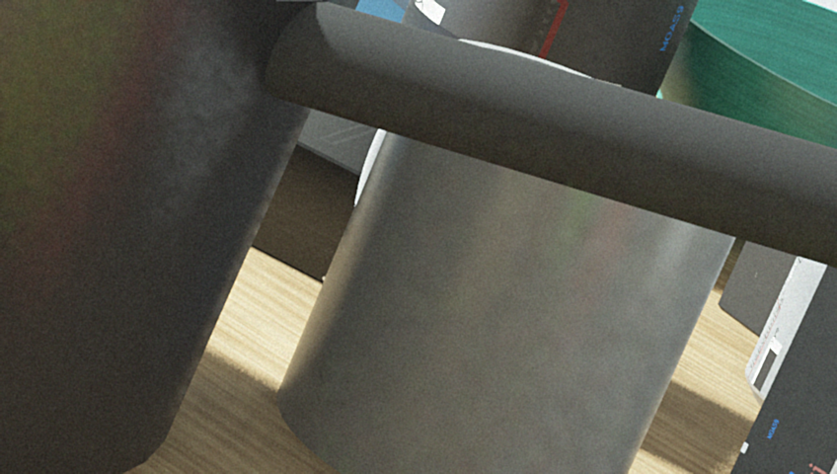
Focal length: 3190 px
Question: depth of the mug seen at column 493, row 321
(A) 154 cm
(B) 72 cm
Answer: (B)

Question: Checking: how far is point column 484, row 336 from my camera right now?
(A) 158 cm
(B) 33 cm
(C) 15 cm
(D) 73 cm
Answer: (D)

Question: What's the range from the camera to point column 41, row 6?
(A) 106 cm
(B) 35 cm
(C) 61 cm
Answer: (C)

Question: I need to know which of point column 14, row 222 and point column 547, row 388 is farther from the camera.
(A) point column 547, row 388
(B) point column 14, row 222
Answer: (A)

